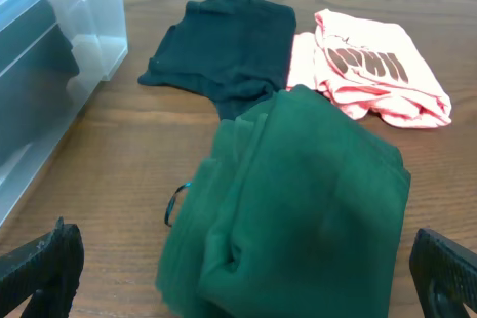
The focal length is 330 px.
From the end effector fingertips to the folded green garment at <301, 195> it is 9.7 centimeters.
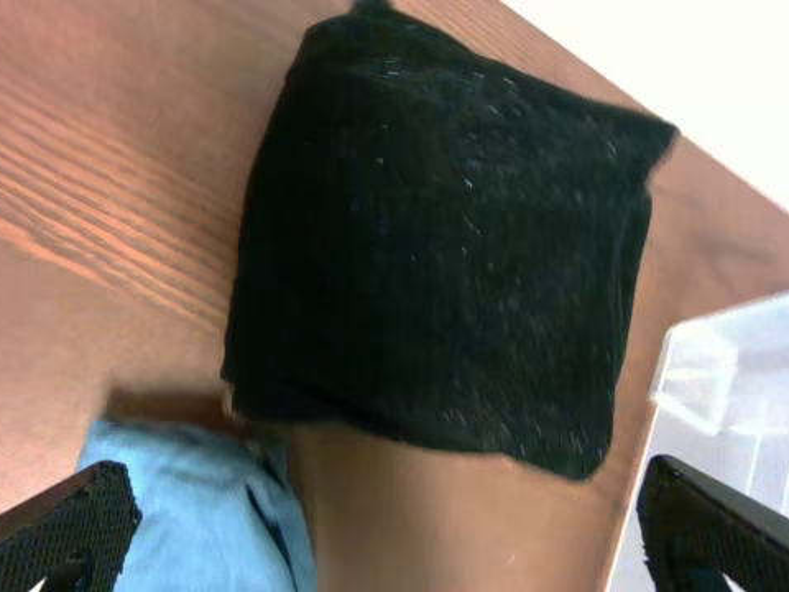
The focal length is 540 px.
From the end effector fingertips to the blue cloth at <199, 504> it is 17.3 centimeters.
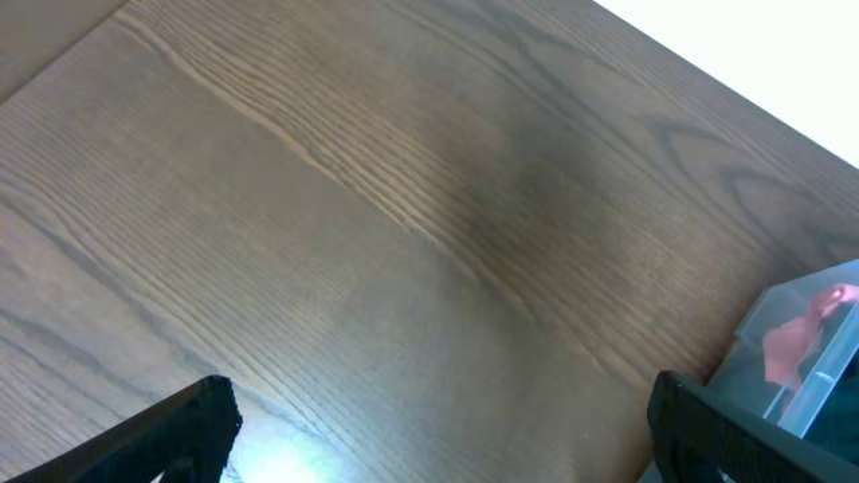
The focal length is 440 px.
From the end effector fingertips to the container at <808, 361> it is 31.1 centimeters.
